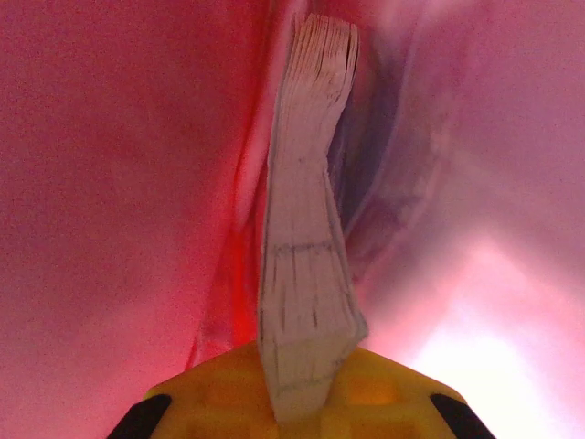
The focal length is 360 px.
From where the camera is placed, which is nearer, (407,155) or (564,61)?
(564,61)

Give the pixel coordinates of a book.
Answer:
(305, 239)

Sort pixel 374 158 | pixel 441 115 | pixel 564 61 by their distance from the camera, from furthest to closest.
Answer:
pixel 374 158 > pixel 441 115 > pixel 564 61

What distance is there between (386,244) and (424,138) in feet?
0.148

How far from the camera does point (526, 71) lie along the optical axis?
0.103 meters

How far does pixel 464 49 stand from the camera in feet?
0.390

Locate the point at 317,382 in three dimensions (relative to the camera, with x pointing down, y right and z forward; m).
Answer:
(0.028, 0.004, 0.062)

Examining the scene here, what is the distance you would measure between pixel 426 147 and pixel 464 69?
0.028 metres

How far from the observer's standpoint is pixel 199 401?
0.063 m

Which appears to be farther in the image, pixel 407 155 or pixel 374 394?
pixel 407 155

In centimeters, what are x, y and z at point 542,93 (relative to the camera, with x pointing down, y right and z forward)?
(-3.6, 7.0, 9.9)

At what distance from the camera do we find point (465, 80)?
4.67 inches

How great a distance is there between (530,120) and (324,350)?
91 millimetres

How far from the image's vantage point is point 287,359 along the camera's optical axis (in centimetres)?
6.0

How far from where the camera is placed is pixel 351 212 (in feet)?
0.503

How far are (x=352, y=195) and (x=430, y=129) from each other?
0.131 ft

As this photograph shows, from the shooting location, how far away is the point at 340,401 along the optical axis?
6.2cm

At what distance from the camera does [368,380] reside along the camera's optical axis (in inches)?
2.78
